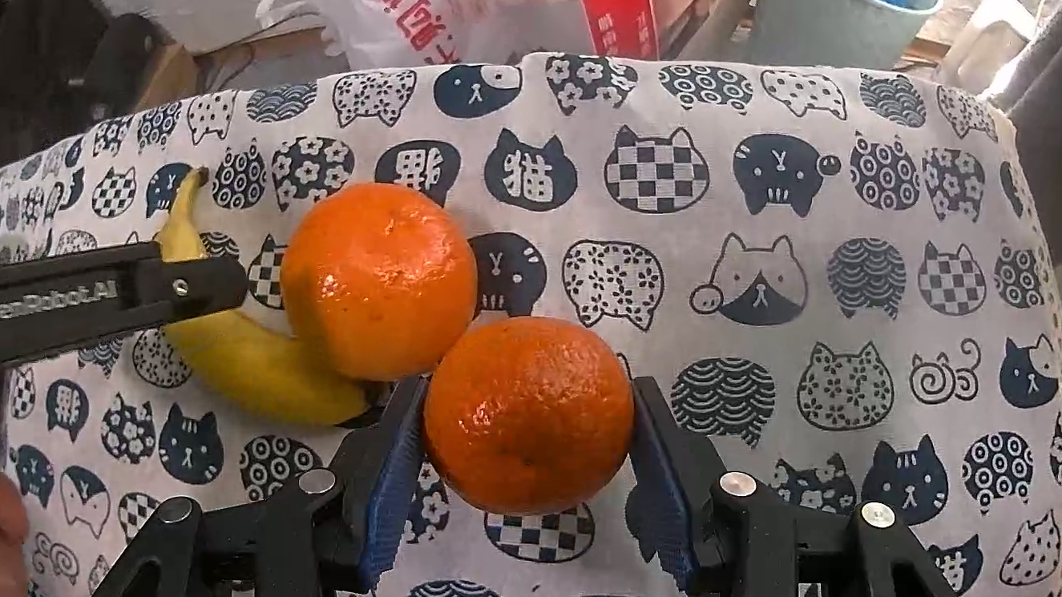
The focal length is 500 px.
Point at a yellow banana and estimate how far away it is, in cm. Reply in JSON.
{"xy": [260, 368], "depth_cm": 16.3}
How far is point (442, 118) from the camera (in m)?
0.209
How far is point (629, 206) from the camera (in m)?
0.189
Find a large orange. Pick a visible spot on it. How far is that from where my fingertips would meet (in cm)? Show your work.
Where the fingertips would meet: at (530, 403), depth ≈ 12.9 cm
Large orange: at (376, 270), depth ≈ 14.4 cm
Ahead = object depth - fingertip depth = 14.4 - 12.9 = 1.5 cm
Right of the fingertips ≈ -4.6 cm
Down from the fingertips ≈ -3.5 cm
Distance = √(ahead² + right² + down²) = √(1.5² + (-4.6)² + (-3.5)²) = 6.0 cm
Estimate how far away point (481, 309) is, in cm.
19.1
